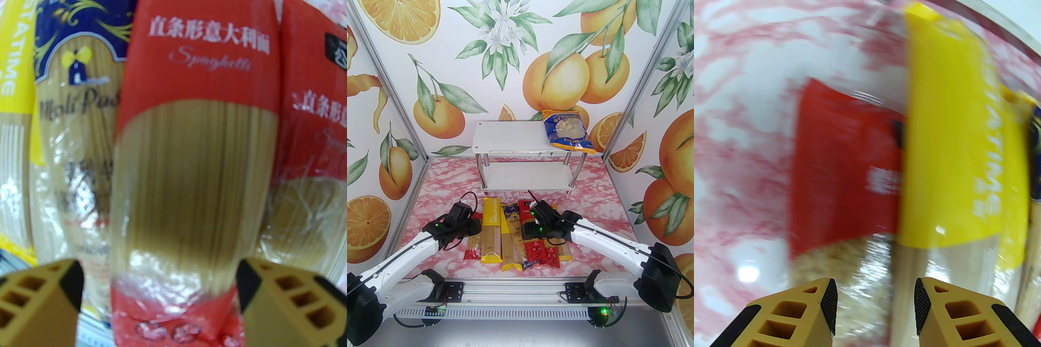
Under 27 centimeters from the camera, the yellow pack at [951, 135]?
A. No
B. Yes
Answer: B. Yes
Under 30 centimeters from the camera, the spot at pixel [732, 200]?
A. Yes
B. No
Answer: A. Yes
Under 5 centimeters from the camera, the spot at pixel [920, 83]?
A. Yes
B. No
Answer: B. No
